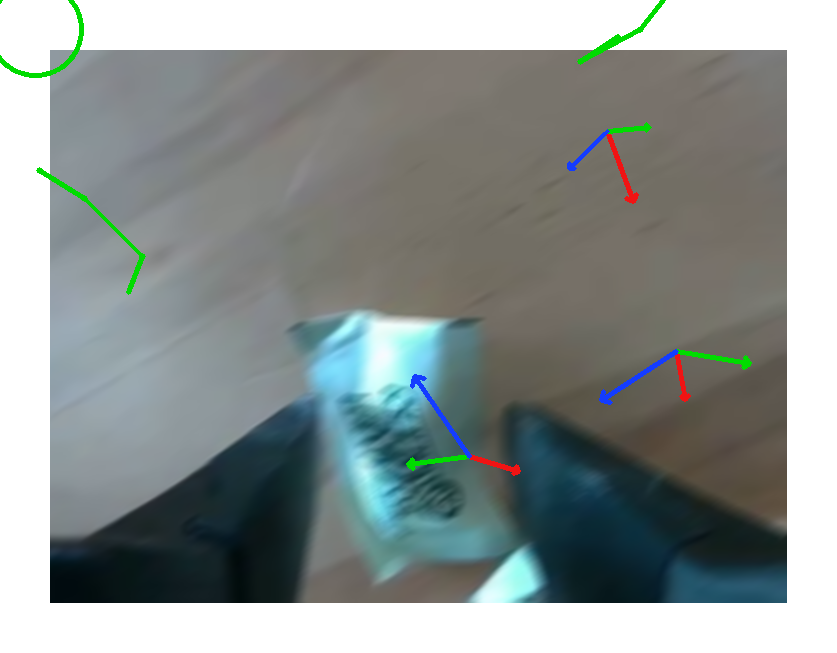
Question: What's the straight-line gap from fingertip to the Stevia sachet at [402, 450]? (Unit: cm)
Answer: About 1 centimeter straight-line.

